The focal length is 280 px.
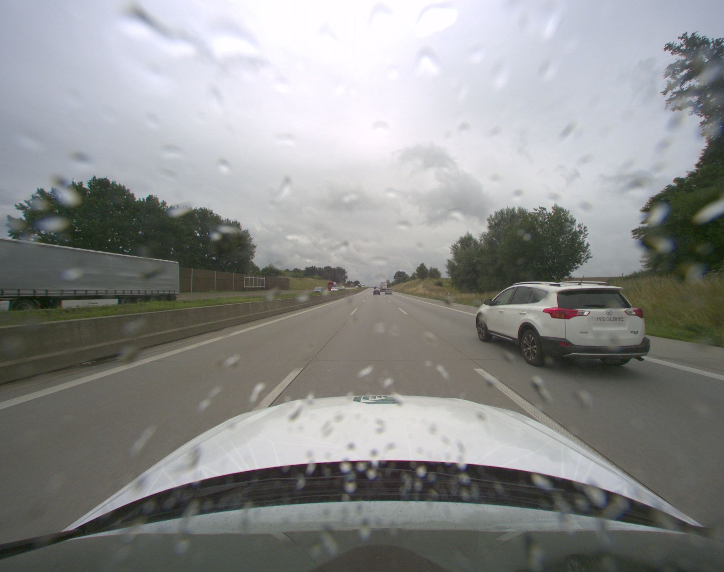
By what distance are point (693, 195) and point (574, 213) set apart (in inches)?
388

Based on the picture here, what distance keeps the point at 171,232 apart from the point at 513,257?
46867 mm

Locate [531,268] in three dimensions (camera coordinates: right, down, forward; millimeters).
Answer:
(19732, -1977, 32258)

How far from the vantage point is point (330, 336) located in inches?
370

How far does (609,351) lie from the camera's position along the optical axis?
372cm

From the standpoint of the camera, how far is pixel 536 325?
5307 mm

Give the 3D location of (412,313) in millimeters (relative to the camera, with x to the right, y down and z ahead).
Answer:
(3238, 1739, 17858)

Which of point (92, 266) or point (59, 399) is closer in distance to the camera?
point (59, 399)

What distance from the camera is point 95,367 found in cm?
600

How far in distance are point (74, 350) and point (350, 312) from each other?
14221 millimetres

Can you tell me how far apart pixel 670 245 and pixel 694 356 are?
28.6 meters

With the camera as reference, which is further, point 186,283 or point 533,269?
point 533,269

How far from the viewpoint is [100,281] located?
19.6m

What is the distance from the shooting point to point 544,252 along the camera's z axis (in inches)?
1290

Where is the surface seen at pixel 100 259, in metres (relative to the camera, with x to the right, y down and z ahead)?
(-17.30, -1.70, 19.60)

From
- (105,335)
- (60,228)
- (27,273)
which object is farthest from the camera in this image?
(60,228)

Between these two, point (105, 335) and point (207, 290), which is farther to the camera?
point (207, 290)

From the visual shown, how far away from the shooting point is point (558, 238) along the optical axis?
3030 centimetres

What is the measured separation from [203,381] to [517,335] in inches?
247

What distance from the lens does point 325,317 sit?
16.1m

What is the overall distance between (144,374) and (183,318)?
498 centimetres

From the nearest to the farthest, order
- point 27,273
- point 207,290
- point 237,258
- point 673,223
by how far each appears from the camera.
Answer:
point 27,273 → point 673,223 → point 207,290 → point 237,258

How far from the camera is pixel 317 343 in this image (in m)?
8.07
